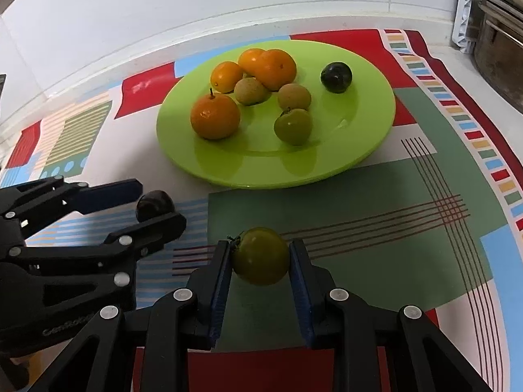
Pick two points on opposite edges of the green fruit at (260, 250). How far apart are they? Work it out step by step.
Real size ≈ 2.7 cm
Opposite edges: (260, 227), (260, 285)
Apparent size = 285 - 227 = 58 px
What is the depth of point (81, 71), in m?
0.295
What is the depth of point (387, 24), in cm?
27.0
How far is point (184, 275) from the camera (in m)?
0.145
